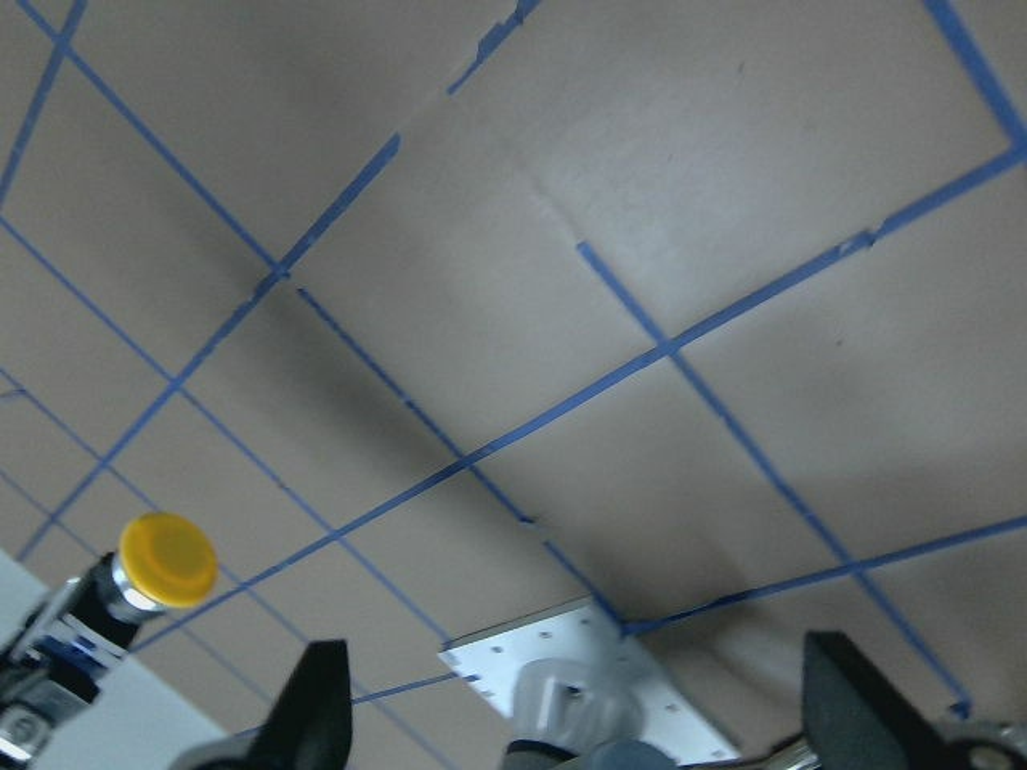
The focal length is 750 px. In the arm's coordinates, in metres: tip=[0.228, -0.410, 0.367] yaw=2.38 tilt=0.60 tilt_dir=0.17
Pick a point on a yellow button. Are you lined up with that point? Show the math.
Yellow button: pixel (169, 559)
Where the gripper would land if lowered vertically: (767, 158)
Error right in the picture ≈ -0.229 m
Error up in the picture ≈ -0.130 m
Picture right, in the arm's axes = (cos(yaw), sin(yaw)) = (cos(2.38), sin(2.38)) = (-0.724, 0.690)
Picture up, in the arm's axes = (-sin(yaw), cos(yaw)) = (-0.690, -0.724)
Move = error right * picture right + error up * picture up = -0.229 * (-0.724, 0.690) + (-0.130) * (-0.690, -0.724) = (0.255, -0.064) m
Target = tip + move = (0.228, -0.410) + (0.255, -0.064) = (0.483, -0.474) m
Length of the move = sqrt(0.255^2 + (-0.064)^2) = 0.263 m
Lined up (within 0.02 m)? 0.263 >= 0.02, so no
